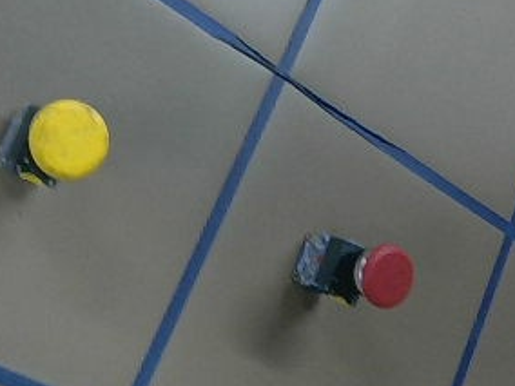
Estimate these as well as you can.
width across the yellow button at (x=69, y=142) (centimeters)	3.7
